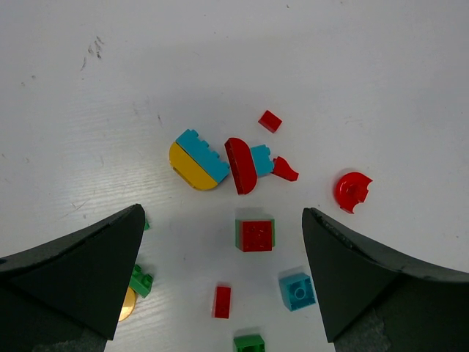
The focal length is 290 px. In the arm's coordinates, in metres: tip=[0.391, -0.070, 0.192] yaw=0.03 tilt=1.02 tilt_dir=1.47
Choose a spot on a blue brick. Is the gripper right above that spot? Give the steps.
Blue brick: at (297, 290)
Where the gripper would land: (197, 213)
Offset right in the image ≈ 0.114 m
Offset up in the image ≈ -0.087 m
Image right, in the arm's axes = (cos(yaw), sin(yaw)) = (cos(0.03), sin(0.03)) = (1.000, 0.030)
Image up, in the arm's axes = (-sin(yaw), cos(yaw)) = (-0.030, 1.000)
Move = offset right · image right + offset up · image up = 0.114 · (1.000, 0.030) + (-0.087) · (-0.030, 1.000) = (0.117, -0.084) m
Target = tip + move = (0.391, -0.070) + (0.117, -0.084) = (0.508, -0.154) m
Distance to move = √(0.117² + (-0.084)²) = 0.144 m
Lined up (within 0.02 m)? 0.144 ≥ 0.02, so no
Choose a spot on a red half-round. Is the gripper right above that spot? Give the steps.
Red half-round: at (240, 165)
Where the gripper would land: (197, 213)
Offset right in the image ≈ 0.044 m
Offset up in the image ≈ 0.052 m
Image right, in the arm's axes = (cos(yaw), sin(yaw)) = (cos(0.03), sin(0.03)) = (1.000, 0.030)
Image up, in the arm's axes = (-sin(yaw), cos(yaw)) = (-0.030, 1.000)
Move = offset right · image right + offset up · image up = 0.044 · (1.000, 0.030) + 0.052 · (-0.030, 1.000) = (0.042, 0.053) m
Target = tip + move = (0.391, -0.070) + (0.042, 0.053) = (0.433, -0.017) m
Distance to move = √(0.042² + 0.053²) = 0.068 m
Lined up (within 0.02 m)? 0.068 ≥ 0.02, so no
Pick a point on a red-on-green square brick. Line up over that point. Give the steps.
Red-on-green square brick: at (254, 235)
Where the gripper would land: (197, 213)
Offset right in the image ≈ 0.058 m
Offset up in the image ≈ -0.022 m
Image right, in the arm's axes = (cos(yaw), sin(yaw)) = (cos(0.03), sin(0.03)) = (1.000, 0.030)
Image up, in the arm's axes = (-sin(yaw), cos(yaw)) = (-0.030, 1.000)
Move = offset right · image right + offset up · image up = 0.058 · (1.000, 0.030) + (-0.022) · (-0.030, 1.000) = (0.059, -0.020) m
Target = tip + move = (0.391, -0.070) + (0.059, -0.020) = (0.450, -0.090) m
Distance to move = √(0.059² + (-0.020)²) = 0.062 m
Lined up already (within 0.02 m)? 0.062 ≥ 0.02, so no
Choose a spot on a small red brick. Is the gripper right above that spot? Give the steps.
Small red brick: at (221, 301)
Where the gripper would land: (197, 213)
Offset right in the image ≈ 0.028 m
Offset up in the image ≈ -0.095 m
Image right, in the arm's axes = (cos(yaw), sin(yaw)) = (cos(0.03), sin(0.03)) = (1.000, 0.030)
Image up, in the arm's axes = (-sin(yaw), cos(yaw)) = (-0.030, 1.000)
Move = offset right · image right + offset up · image up = 0.028 · (1.000, 0.030) + (-0.095) · (-0.030, 1.000) = (0.031, -0.094) m
Target = tip + move = (0.391, -0.070) + (0.031, -0.094) = (0.422, -0.164) m
Distance to move = √(0.031² + (-0.094)²) = 0.099 m
Lined up (within 0.02 m)? 0.099 ≥ 0.02, so no
